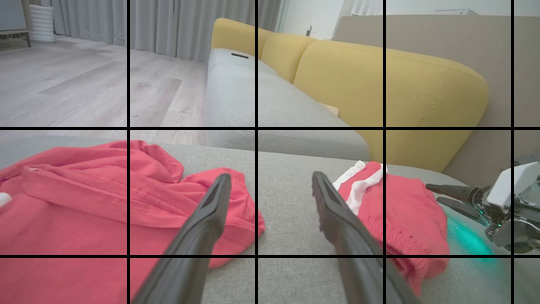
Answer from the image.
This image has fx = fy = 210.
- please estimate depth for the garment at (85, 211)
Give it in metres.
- 0.15 m
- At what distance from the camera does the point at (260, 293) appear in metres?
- 0.18 m
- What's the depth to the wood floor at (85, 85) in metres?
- 1.39 m
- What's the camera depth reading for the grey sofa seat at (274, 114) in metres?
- 0.68 m
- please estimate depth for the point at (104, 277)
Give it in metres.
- 0.14 m
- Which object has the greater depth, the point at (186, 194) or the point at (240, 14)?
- The point at (240, 14)
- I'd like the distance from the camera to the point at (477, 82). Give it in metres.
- 0.64 m
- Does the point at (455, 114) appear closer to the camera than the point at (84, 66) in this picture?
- Yes
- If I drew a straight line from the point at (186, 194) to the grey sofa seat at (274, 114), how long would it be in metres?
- 0.53 m
